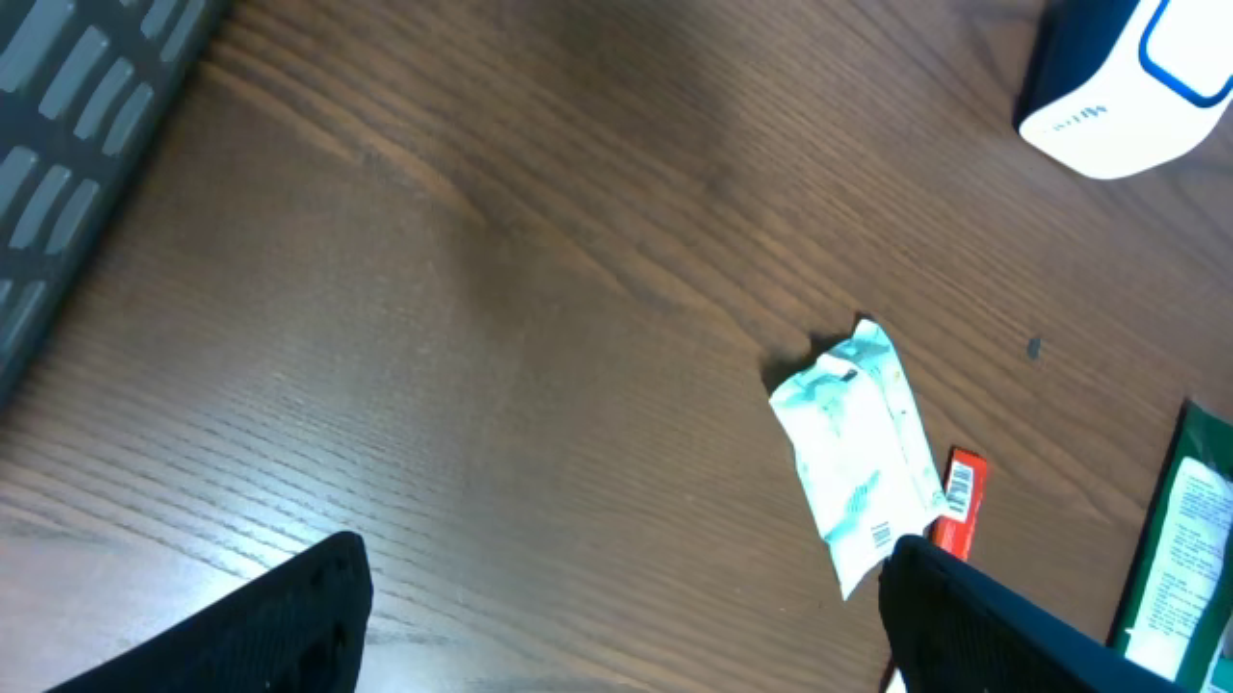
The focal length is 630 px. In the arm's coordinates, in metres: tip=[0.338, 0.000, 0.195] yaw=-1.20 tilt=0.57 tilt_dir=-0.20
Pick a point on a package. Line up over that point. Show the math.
Package: at (844, 405)
Going straight down, the gripper lands at: (471, 426)
Gap right in the image: about 0.182 m
Gap up in the image: about 0.009 m
Image right, in the arm's axes = (cos(yaw), sin(yaw)) = (cos(-1.20), sin(-1.20)) = (0.362, -0.932)
Image up, in the arm's axes = (-sin(yaw), cos(yaw)) = (0.932, 0.362)
Move = gap right * image right + gap up * image up = 0.182 * (0.362, -0.932) + 0.009 * (0.932, 0.362) = (0.074, -0.166) m
Goal = tip + move = (0.338, 0.000) + (0.074, -0.166) = (0.412, -0.166) m
Distance to move = sqrt(0.074^2 + (-0.166)^2) = 0.182 m
Lined up before moving (within 0.02 m)? 0.182 >= 0.02, so no
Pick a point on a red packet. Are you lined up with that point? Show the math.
Red packet: at (970, 468)
Going straight down, the gripper lands at: (471, 426)
Gap right in the image: about 0.294 m
Gap up in the image: about -0.033 m
Image right, in the arm's axes = (cos(yaw), sin(yaw)) = (cos(-1.20), sin(-1.20)) = (0.362, -0.932)
Image up, in the arm's axes = (-sin(yaw), cos(yaw)) = (0.932, 0.362)
Move = gap right * image right + gap up * image up = 0.294 * (0.362, -0.932) + (-0.033) * (0.932, 0.362) = (0.076, -0.286) m
Goal = tip + move = (0.338, 0.000) + (0.076, -0.286) = (0.414, -0.286) m
Distance to move = sqrt(0.076^2 + (-0.286)^2) = 0.296 m
Lined up (within 0.02 m)? 0.296 >= 0.02, so no
